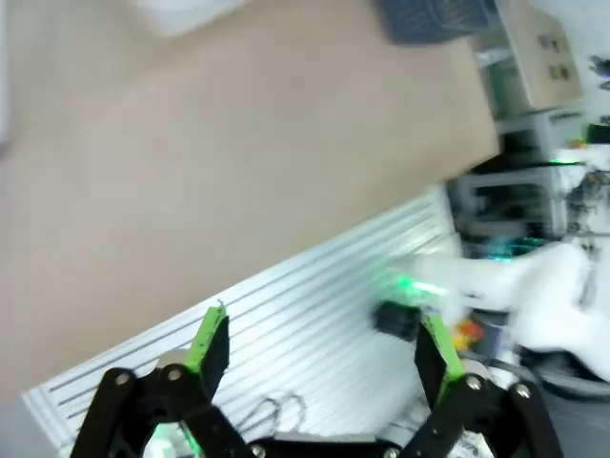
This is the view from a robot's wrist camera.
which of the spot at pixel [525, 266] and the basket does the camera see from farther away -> The spot at pixel [525, 266].
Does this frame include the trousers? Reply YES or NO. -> NO.
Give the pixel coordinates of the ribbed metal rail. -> [315, 296]
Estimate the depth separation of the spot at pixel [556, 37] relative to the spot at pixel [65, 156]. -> ~214.6 centimeters.
